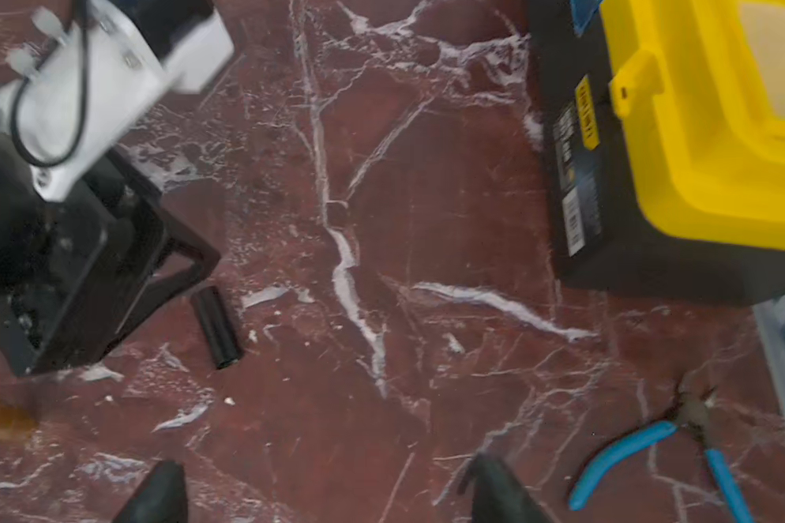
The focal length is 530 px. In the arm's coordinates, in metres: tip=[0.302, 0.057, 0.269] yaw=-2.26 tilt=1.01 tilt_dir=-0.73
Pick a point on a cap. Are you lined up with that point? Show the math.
Cap: pixel (220, 329)
Spot straight below the gripper: (293, 516)
Error right in the image: about -0.054 m
Error up in the image: about 0.100 m
Image right, in the arm's axes = (cos(yaw), sin(yaw)) = (cos(-2.26), sin(-2.26)) = (-0.636, -0.772)
Image up, in the arm's axes = (-sin(yaw), cos(yaw)) = (0.772, -0.636)
Move = error right * image right + error up * image up = -0.054 * (-0.636, -0.772) + 0.100 * (0.772, -0.636) = (0.112, -0.022) m
New position = tip + move = (0.302, 0.057) + (0.112, -0.022) = (0.414, 0.035) m
Distance to move = sqrt(0.112^2 + (-0.022)^2) = 0.114 m
Lined up (within 0.02 m)? 0.114 >= 0.02, so no
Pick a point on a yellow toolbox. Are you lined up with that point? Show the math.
Yellow toolbox: pixel (771, 28)
Spot straight below the gripper: (293, 516)
Error right in the image: about 0.229 m
Error up in the image: about 0.197 m
Image right, in the arm's axes = (cos(yaw), sin(yaw)) = (cos(-2.26), sin(-2.26)) = (-0.636, -0.772)
Image up, in the arm's axes = (-sin(yaw), cos(yaw)) = (0.772, -0.636)
Move = error right * image right + error up * image up = 0.229 * (-0.636, -0.772) + 0.197 * (0.772, -0.636) = (0.006, -0.302) m
New position = tip + move = (0.302, 0.057) + (0.006, -0.302) = (0.308, -0.245) m
Distance to move = sqrt(0.006^2 + (-0.302)^2) = 0.302 m
Lined up (within 0.02 m)? 0.302 >= 0.02, so no
